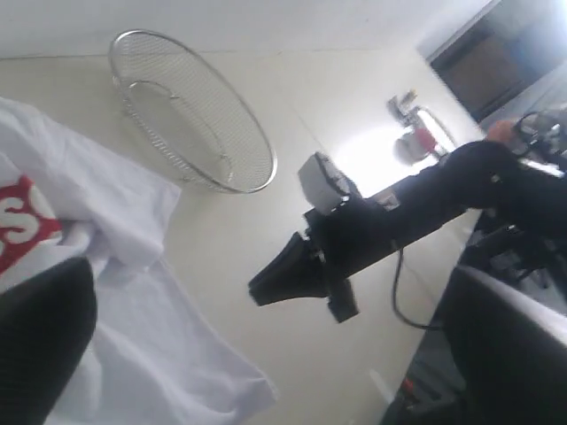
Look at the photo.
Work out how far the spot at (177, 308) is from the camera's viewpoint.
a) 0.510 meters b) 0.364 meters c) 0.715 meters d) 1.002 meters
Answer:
a) 0.510 meters
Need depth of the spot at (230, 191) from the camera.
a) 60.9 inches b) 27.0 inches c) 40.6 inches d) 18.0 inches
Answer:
b) 27.0 inches
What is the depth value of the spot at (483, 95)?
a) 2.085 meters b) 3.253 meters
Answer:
b) 3.253 meters
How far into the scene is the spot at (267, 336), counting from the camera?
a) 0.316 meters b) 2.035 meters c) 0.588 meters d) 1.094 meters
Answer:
c) 0.588 meters
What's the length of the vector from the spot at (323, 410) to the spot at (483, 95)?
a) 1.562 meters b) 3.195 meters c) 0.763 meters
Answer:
b) 3.195 meters
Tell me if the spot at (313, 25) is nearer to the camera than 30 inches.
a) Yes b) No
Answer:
b) No
